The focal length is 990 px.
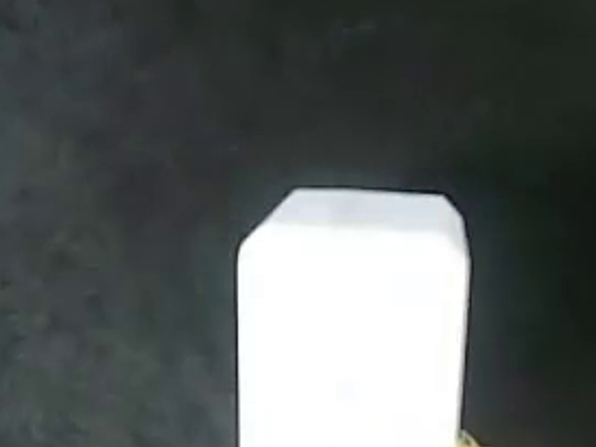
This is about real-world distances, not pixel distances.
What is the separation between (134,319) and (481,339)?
48mm

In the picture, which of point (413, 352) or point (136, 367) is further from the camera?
point (136, 367)

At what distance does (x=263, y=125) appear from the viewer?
13.3cm

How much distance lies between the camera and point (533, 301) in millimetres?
131

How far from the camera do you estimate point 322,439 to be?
10.0 cm

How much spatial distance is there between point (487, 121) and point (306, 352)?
0.154 feet

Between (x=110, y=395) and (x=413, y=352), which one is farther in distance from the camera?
(x=110, y=395)

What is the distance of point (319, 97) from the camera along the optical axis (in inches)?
5.18

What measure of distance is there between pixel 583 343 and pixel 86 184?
0.232ft

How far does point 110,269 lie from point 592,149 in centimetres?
6.7

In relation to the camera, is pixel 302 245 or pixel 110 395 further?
pixel 110 395

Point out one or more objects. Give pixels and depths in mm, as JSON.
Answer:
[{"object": "plug", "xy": [350, 343], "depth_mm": 97}, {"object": "white connector", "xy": [350, 408], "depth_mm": 99}]

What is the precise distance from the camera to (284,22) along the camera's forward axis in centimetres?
13.1

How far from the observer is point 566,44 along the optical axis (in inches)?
4.99

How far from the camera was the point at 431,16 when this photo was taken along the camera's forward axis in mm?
128

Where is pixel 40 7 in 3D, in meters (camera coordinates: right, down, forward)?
(-0.033, -0.028, 0.135)

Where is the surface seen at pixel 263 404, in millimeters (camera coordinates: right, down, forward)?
(-4, 18, 100)

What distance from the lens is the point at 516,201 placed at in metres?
0.130
